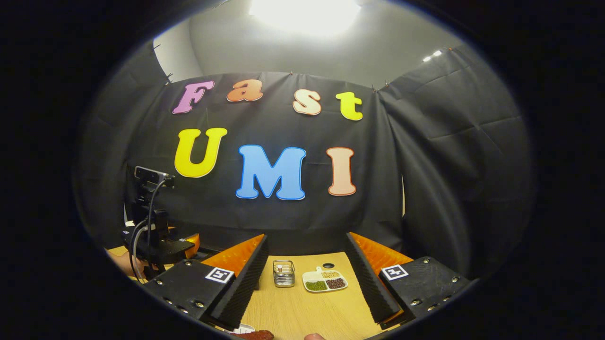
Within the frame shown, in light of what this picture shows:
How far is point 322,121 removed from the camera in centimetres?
84.9

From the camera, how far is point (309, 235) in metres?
0.711

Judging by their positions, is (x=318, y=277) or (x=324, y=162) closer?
(x=318, y=277)

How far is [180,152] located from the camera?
2.117 ft

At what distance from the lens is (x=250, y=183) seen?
2.327 feet

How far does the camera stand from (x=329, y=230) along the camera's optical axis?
0.732 metres

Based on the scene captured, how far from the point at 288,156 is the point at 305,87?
599mm

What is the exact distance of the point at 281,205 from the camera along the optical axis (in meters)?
0.719

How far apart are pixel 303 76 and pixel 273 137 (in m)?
0.635

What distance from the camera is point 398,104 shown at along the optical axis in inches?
31.22

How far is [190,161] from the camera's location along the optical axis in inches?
25.91

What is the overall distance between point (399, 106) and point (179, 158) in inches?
56.17

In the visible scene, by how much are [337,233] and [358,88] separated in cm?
119.2

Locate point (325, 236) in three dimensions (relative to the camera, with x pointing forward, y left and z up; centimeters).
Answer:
(72.2, -11.3, -37.1)

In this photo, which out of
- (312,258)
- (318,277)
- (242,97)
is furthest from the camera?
(242,97)

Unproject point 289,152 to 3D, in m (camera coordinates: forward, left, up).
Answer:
(0.773, 0.073, 0.124)

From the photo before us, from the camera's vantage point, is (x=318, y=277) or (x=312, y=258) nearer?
(x=318, y=277)

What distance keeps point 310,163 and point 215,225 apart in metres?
0.617

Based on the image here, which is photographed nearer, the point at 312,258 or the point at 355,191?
the point at 312,258

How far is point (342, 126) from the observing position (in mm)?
868

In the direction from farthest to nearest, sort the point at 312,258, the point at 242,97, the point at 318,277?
the point at 242,97 → the point at 312,258 → the point at 318,277

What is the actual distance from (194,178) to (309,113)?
780 mm

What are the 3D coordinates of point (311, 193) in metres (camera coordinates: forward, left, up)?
(0.755, -0.040, -0.116)
